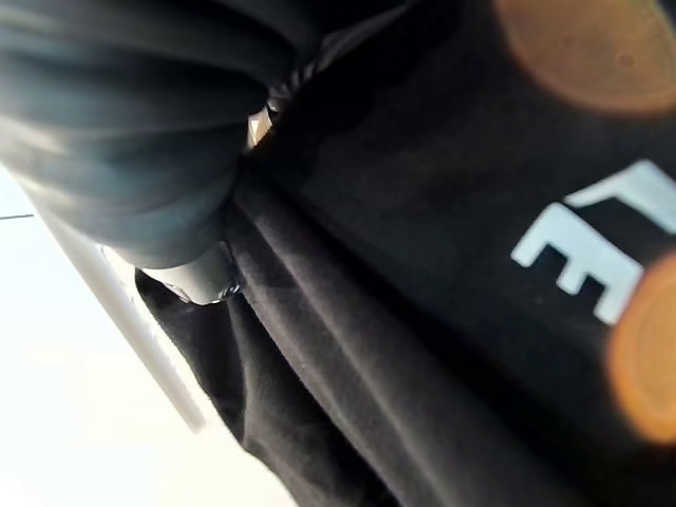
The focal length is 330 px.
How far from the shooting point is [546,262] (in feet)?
0.244

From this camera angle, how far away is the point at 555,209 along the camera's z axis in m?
0.076

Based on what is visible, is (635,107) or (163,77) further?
(635,107)

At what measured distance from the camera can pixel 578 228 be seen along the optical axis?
0.245ft

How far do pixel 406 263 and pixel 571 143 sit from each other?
48mm

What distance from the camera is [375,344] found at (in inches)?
2.76

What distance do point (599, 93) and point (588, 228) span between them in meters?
0.033

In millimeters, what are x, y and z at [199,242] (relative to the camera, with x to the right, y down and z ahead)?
(-28, -6, 76)

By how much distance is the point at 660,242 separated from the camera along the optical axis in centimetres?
7.0

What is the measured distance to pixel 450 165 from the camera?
0.083 metres

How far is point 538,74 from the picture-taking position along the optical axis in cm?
8.0

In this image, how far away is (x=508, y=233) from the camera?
0.078 meters

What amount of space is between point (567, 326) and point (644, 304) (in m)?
0.016

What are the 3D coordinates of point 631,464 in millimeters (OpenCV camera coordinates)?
(57, 36, 60)

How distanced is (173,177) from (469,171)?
2.64 inches

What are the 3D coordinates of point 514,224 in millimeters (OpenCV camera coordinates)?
(45, -10, 78)

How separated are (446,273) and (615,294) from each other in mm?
34

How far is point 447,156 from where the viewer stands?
8.3 cm

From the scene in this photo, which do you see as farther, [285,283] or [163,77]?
[285,283]

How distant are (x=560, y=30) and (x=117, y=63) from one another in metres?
0.091

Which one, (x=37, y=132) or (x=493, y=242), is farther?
(x=493, y=242)
